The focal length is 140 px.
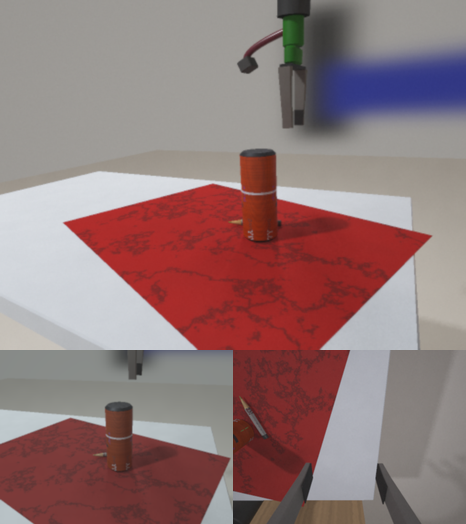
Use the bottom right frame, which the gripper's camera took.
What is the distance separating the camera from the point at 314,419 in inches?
10.96

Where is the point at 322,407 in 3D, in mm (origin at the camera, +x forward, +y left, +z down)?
(269, 52, -58)

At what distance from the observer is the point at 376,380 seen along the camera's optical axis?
0.254 metres

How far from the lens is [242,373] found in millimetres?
239

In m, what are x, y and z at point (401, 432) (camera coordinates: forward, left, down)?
(0.992, -0.357, -0.035)

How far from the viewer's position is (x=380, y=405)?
273 mm

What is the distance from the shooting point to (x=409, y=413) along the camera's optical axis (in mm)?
938

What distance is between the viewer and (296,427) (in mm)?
285

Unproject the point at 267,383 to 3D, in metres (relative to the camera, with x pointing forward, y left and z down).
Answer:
(0.247, 0.148, -0.096)

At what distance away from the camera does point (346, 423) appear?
285mm

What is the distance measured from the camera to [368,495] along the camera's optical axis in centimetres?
37.2

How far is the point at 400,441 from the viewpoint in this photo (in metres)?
1.025
